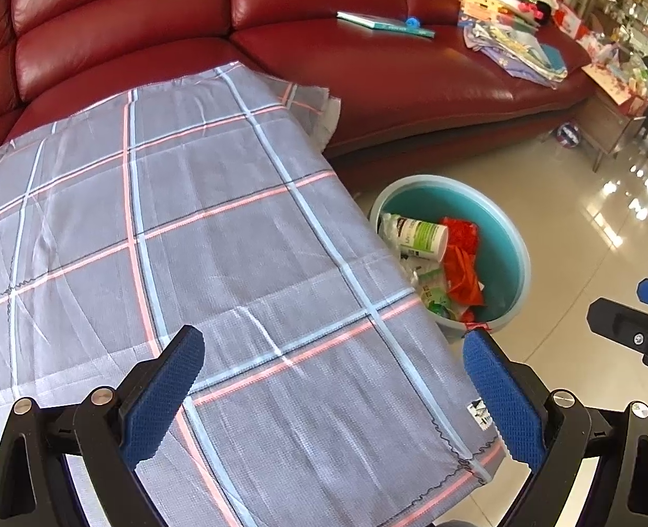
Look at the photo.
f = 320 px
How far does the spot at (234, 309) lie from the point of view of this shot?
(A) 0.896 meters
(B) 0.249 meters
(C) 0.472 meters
B
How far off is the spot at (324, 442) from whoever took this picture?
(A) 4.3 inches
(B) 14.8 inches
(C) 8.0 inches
C
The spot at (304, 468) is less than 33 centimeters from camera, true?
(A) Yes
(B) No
A
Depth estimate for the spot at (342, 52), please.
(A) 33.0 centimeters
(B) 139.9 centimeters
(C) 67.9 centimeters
C
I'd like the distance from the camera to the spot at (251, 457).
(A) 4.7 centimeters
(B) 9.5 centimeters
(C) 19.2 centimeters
C
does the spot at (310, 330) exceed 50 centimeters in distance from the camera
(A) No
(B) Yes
A
